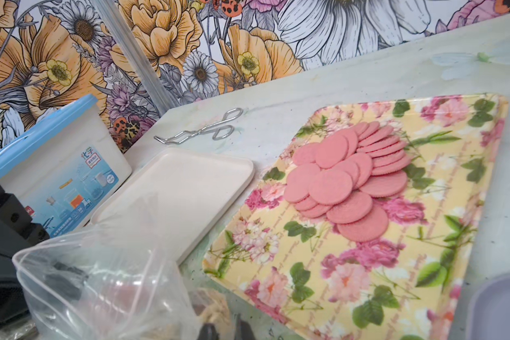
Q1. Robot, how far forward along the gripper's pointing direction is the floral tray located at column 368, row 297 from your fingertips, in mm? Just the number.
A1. 89

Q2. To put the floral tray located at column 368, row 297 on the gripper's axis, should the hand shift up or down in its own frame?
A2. down

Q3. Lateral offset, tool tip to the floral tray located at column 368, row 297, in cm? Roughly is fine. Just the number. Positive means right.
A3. +11

